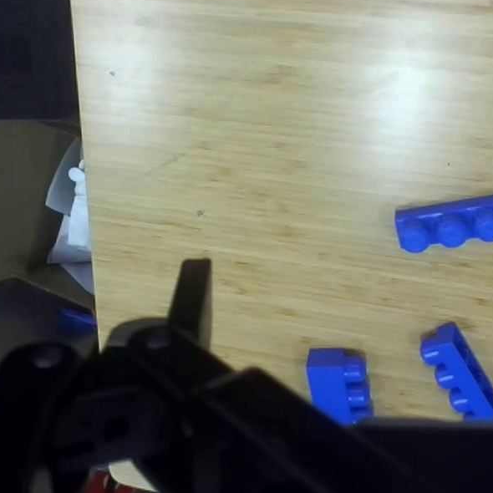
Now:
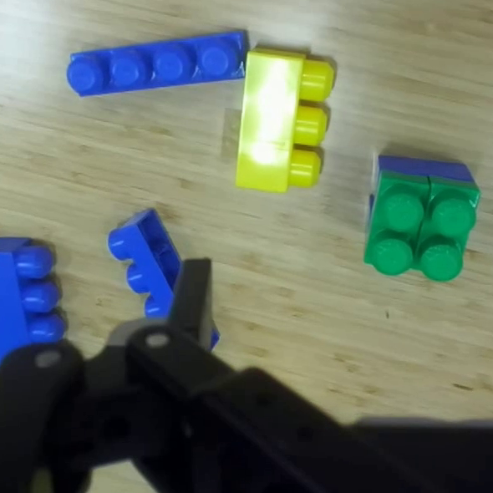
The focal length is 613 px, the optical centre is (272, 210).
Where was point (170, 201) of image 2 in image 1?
[467, 315]
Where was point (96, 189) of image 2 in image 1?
[402, 309]
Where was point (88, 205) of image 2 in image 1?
[394, 322]
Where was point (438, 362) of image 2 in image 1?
out of view
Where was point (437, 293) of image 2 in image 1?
out of view
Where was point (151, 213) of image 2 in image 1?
[452, 325]
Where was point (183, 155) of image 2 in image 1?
[480, 281]
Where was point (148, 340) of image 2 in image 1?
on the gripper
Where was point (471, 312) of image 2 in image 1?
out of view
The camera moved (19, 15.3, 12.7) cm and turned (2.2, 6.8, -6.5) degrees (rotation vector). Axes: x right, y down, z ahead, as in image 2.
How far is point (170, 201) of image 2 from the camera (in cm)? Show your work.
Same point in image 1: (467, 315)
Lens distortion: small
Without the rotation = (467, 315) rotated by (-2.2, -6.8, 6.5) degrees = (377, 353)
Parallax in x = 377 - 170 = 207 px
Pixels from centre = 377 - 272 = 105 px
Depth = (focal length * move right - pixels from centre * move ahead) / parallax = (613 * 19 - 105 * 12.7) / 207 = (11647 - 1333.5) / 207 = 10313.5 / 207 = 49.8 cm
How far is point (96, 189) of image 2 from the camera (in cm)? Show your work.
Same point in image 1: (402, 309)
Lens distortion: small
Without the rotation = (402, 309) rotated by (-2.2, -6.8, 6.5) degrees = (315, 341)
Parallax in x = 315 - 96 = 219 px
Pixels from centre = 315 - 272 = 43 px
Depth = (focal length * move right - pixels from centre * move ahead) / parallax = (613 * 19 - 43 * 12.7) / 219 = (11647 - 546.1) / 219 = 11100.9 / 219 = 50.7 cm
